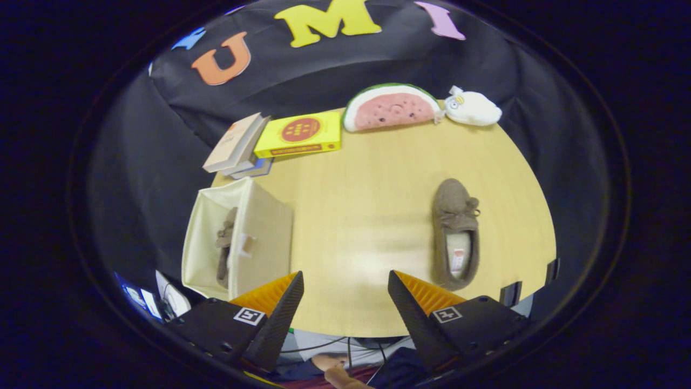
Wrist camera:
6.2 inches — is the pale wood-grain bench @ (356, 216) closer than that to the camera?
no

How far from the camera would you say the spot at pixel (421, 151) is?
16.8 inches

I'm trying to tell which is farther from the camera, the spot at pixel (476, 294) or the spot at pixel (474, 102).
the spot at pixel (474, 102)

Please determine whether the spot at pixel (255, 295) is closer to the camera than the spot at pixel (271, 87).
yes

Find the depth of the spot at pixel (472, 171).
14.2 inches

